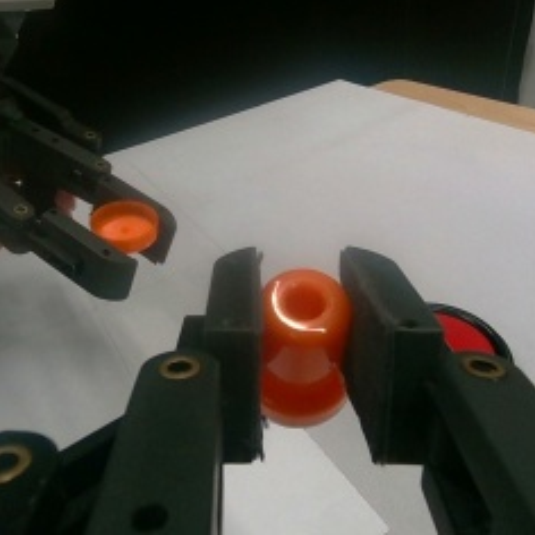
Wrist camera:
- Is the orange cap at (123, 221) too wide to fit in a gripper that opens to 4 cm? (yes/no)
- no
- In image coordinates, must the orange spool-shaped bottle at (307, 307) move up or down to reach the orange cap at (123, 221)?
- up
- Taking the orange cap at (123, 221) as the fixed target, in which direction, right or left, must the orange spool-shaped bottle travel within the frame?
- left
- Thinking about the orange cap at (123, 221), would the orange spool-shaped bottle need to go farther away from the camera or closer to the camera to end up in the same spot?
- farther
